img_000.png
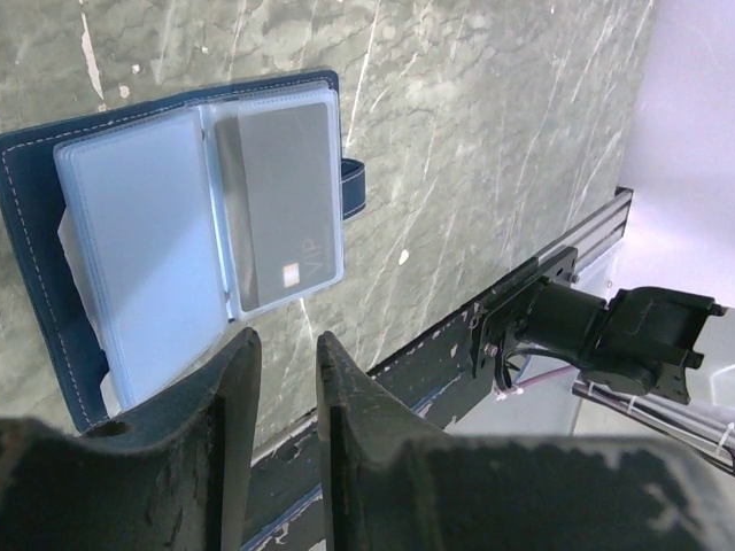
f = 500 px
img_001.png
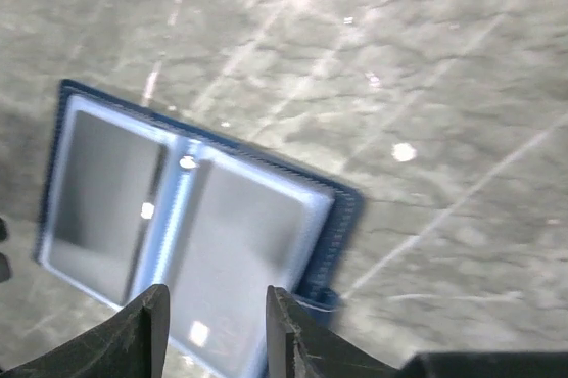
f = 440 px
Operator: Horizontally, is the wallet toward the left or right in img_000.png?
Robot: left
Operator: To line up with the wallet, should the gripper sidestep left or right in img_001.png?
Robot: left
